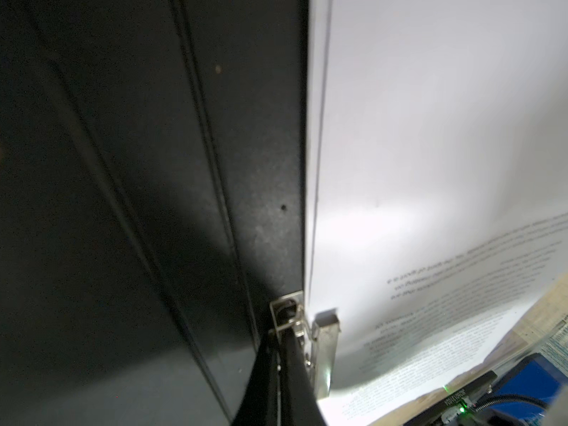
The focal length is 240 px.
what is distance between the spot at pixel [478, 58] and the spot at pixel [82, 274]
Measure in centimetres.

11 centimeters

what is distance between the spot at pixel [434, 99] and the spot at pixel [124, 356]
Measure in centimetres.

12 centimeters

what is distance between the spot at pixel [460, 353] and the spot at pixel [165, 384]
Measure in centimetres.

24 centimeters

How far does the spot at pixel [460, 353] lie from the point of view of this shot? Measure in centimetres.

21 centimeters

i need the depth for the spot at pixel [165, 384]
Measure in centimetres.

9 centimeters

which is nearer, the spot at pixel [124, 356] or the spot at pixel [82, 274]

the spot at pixel [82, 274]

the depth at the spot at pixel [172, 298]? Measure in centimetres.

7 centimeters

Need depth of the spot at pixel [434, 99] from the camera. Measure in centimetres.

6 centimeters

